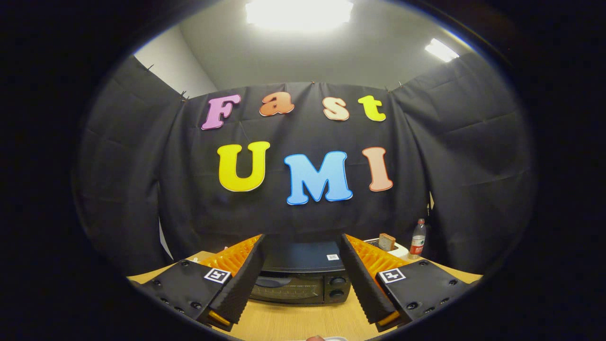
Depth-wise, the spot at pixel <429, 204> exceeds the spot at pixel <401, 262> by 61.9 centimeters.
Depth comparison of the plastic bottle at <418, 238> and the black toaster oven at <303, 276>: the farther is the plastic bottle.
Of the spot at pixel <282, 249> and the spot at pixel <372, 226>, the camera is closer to the spot at pixel <282, 249>.
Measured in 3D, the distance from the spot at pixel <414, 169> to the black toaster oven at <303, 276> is 92.1 centimeters.
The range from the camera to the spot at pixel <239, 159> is 84.5 centimeters.
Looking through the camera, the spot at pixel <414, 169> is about 81.4 centimeters away.
